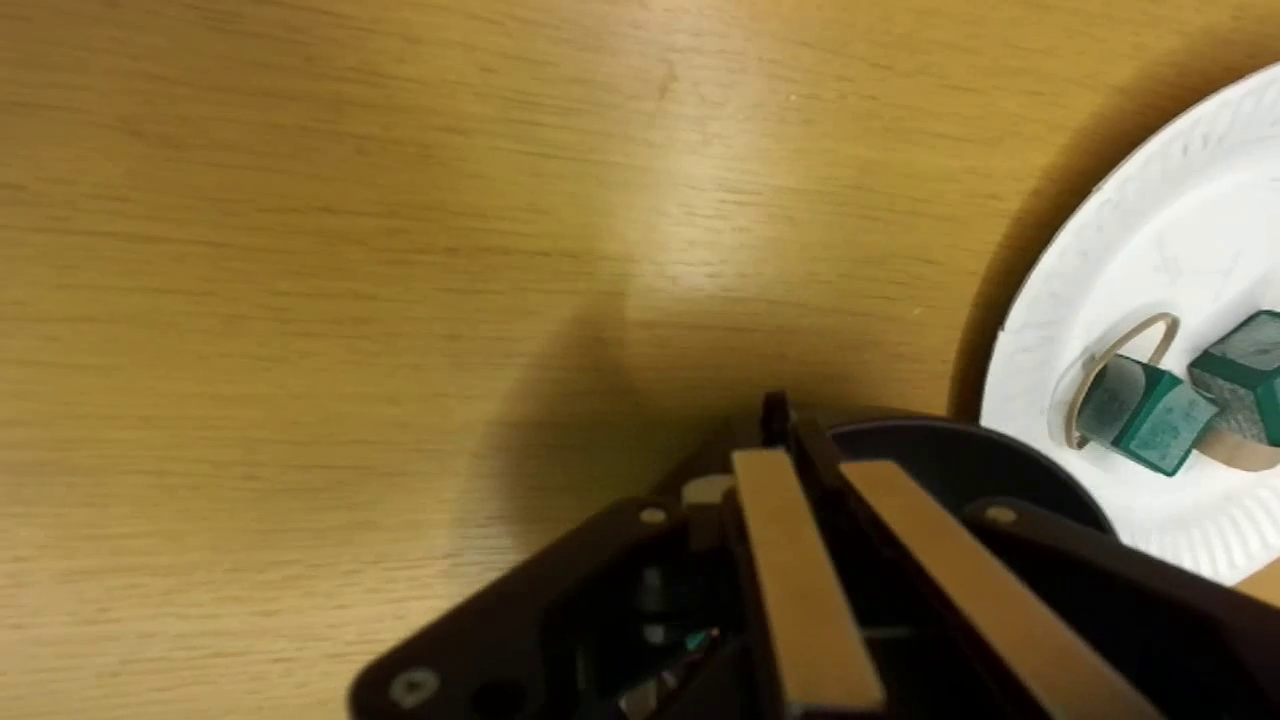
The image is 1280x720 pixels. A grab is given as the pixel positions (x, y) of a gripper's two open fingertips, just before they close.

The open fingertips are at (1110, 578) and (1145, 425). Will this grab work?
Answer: No

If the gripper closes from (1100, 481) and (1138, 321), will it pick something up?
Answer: Yes

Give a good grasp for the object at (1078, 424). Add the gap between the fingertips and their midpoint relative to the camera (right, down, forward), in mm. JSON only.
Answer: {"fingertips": [[1072, 471], [1155, 334]], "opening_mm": 59, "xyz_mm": [179, 16, 280]}

